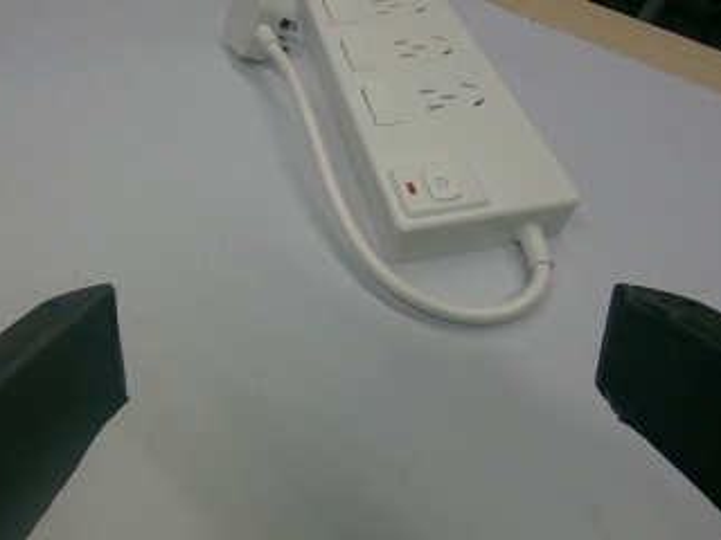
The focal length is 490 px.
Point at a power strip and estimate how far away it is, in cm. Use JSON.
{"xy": [460, 174], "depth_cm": 21.5}
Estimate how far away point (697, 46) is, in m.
0.36
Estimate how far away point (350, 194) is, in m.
0.24
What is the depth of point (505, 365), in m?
0.20
